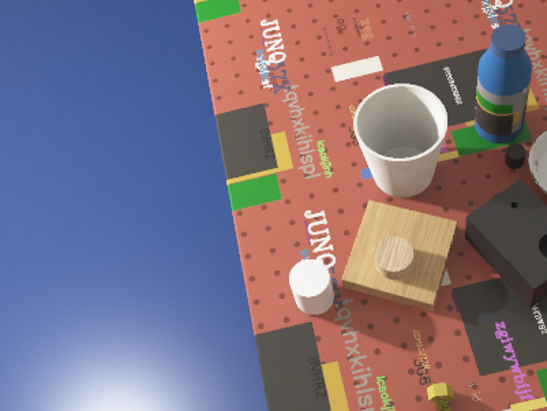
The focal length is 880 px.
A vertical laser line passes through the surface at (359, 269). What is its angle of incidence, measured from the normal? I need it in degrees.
0°
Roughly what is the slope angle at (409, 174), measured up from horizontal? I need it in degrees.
82°
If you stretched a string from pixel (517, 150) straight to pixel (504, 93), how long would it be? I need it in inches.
2.8 inches
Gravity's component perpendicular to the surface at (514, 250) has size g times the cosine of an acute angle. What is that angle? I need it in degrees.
0°
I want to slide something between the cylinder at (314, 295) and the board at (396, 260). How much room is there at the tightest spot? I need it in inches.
0.4 inches
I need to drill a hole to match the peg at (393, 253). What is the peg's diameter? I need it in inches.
1.4 inches
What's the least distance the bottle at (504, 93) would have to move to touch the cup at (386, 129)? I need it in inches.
1.7 inches
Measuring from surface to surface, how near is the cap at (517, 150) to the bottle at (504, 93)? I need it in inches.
0.5 inches
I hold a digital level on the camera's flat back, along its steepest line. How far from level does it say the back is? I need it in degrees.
30°
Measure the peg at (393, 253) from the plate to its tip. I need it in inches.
0.7 inches
